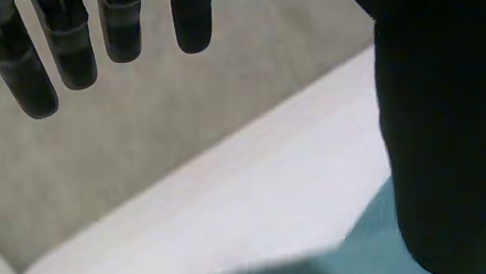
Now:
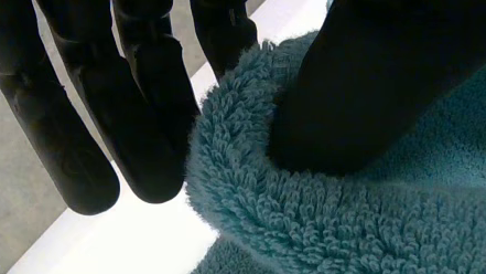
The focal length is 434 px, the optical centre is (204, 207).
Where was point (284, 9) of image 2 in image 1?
[349, 84]
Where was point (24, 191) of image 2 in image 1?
[76, 189]
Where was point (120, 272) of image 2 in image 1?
out of view
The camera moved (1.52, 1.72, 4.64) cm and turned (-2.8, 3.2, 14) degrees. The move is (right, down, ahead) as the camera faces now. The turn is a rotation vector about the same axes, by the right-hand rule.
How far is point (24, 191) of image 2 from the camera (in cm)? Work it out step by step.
Same point in image 1: (76, 189)
Lens distortion: small
Corrected for the turn = (76, 189) rotated by (2.8, -3.2, -14) degrees = (46, 203)
Disparity in x = 46 - 24 = 22 px
Pixels from centre = 46 - 204 = -158 px
Depth = (focal length · move right - pixels from centre · move ahead) / disparity = (434 · 1.52 - (-158) · 4.64) / 22 = (659.68 - (-733.12)) / 22 = 1392.8 / 22 = 63.3 cm
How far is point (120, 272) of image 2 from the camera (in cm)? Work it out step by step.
Same point in image 1: out of view, so can't triangulate
Depth ≈ 44.6 cm
